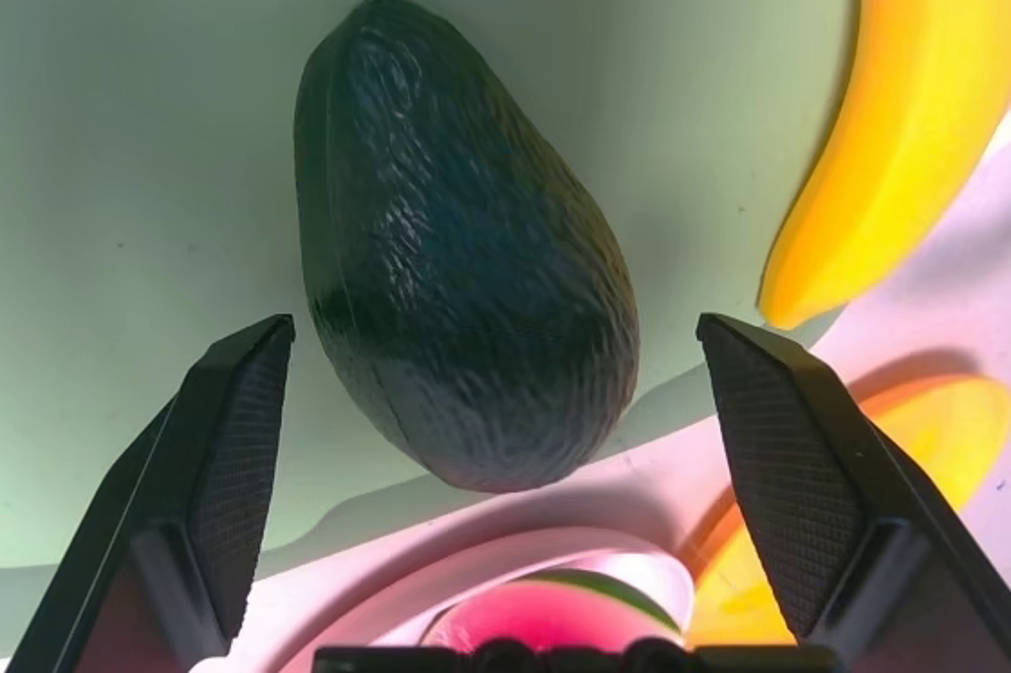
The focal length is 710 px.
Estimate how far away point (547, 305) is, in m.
0.115
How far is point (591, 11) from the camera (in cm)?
14.8
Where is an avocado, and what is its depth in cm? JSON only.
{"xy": [448, 226], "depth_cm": 11.1}
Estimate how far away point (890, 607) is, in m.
0.076
